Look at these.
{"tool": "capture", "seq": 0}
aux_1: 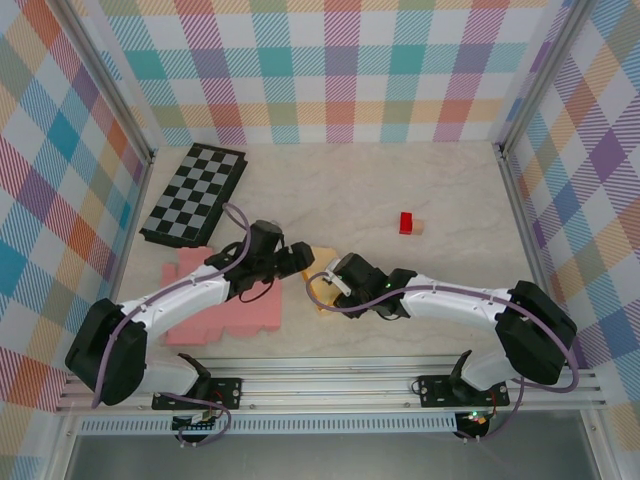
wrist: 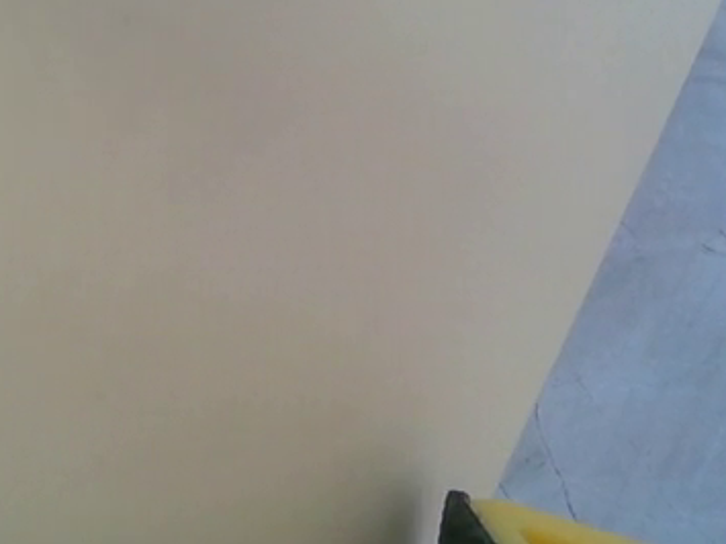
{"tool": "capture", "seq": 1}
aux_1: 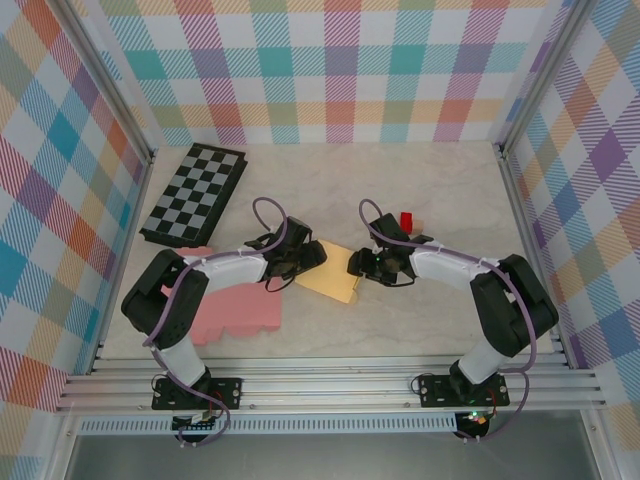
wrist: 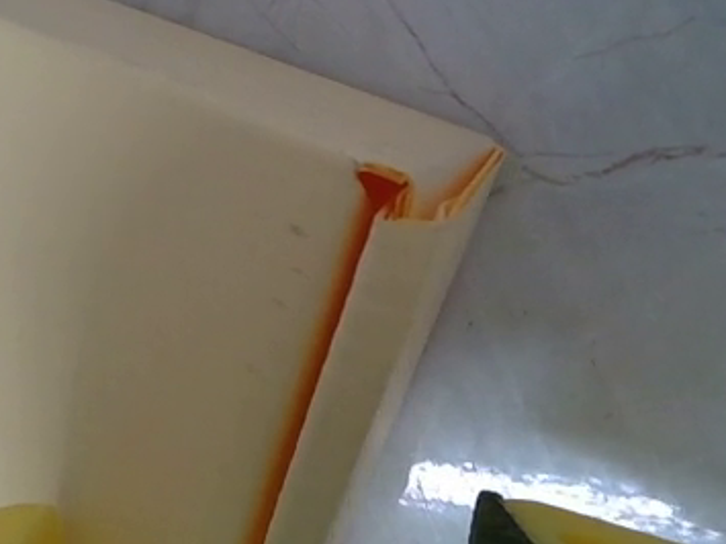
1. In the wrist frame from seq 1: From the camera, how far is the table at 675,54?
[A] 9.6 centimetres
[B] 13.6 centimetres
A
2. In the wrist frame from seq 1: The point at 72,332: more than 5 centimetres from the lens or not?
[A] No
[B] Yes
B
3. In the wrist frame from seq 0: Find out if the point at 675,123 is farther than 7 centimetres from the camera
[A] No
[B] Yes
B
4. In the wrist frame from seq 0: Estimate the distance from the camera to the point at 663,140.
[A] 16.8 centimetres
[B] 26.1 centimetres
A
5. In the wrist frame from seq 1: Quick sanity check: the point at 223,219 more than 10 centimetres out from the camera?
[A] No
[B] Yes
A
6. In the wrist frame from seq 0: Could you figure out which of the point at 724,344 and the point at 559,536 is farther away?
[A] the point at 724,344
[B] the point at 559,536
A
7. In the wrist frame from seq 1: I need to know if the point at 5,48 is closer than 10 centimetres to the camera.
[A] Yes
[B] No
A
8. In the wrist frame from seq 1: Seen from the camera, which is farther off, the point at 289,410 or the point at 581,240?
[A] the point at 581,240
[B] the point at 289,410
A
